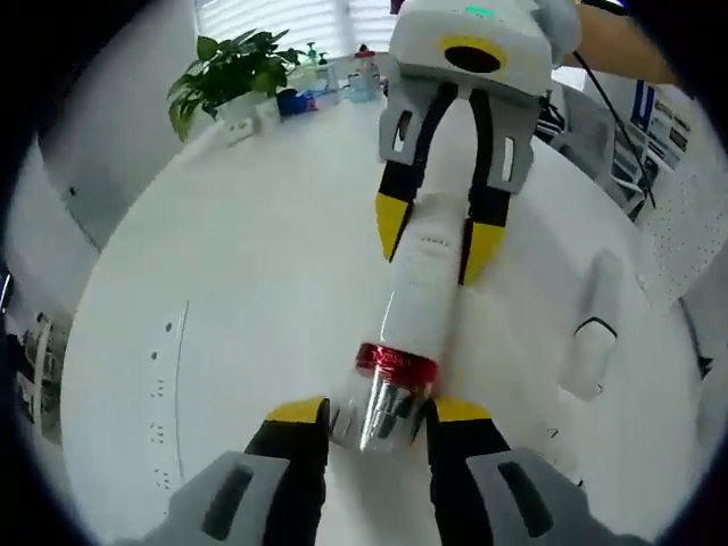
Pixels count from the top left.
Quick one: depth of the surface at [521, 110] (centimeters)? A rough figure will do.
roughly 9 cm

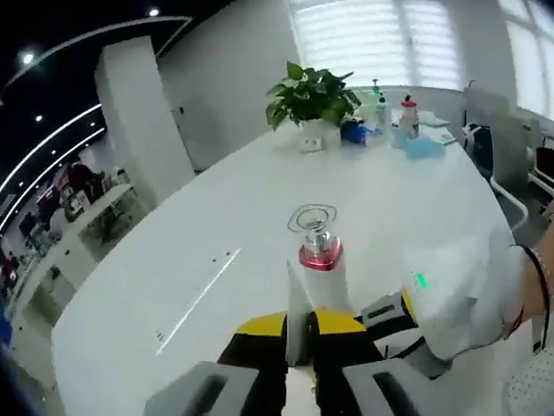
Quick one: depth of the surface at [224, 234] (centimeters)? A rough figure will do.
roughly 49 cm

